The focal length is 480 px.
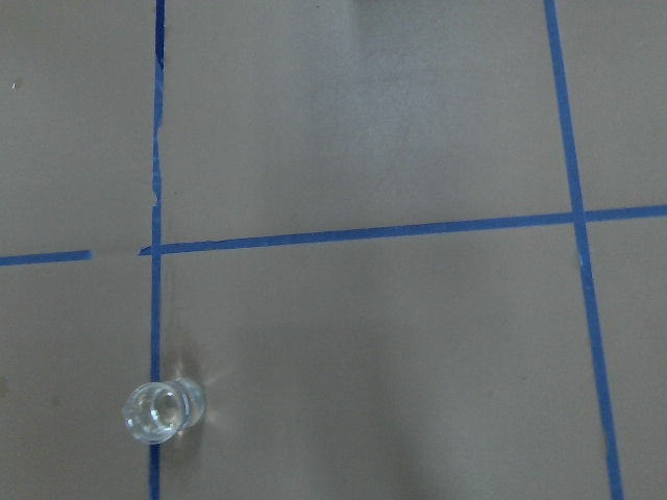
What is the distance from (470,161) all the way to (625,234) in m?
0.15

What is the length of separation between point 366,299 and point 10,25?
527 millimetres

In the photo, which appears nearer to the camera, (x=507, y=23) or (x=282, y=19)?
(x=507, y=23)

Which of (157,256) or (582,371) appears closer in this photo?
(582,371)

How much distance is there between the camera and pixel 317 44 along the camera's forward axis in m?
0.50

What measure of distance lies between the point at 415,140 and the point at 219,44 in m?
0.24

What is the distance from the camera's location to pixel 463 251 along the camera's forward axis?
451 mm

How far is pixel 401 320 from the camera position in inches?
17.67

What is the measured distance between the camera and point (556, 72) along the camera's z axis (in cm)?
46.3

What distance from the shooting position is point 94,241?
0.51m

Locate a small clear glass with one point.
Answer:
(162,410)

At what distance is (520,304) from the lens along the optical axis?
43.6cm

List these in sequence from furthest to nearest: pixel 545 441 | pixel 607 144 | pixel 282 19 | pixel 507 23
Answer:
pixel 282 19 > pixel 507 23 > pixel 607 144 > pixel 545 441

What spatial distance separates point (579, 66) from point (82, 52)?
528 mm

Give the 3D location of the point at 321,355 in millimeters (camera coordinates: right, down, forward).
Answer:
(-12, 101, 455)

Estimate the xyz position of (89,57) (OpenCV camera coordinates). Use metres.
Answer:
(-0.276, -0.215, 0.541)

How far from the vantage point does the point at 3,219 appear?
1.725ft

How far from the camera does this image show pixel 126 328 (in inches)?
19.14
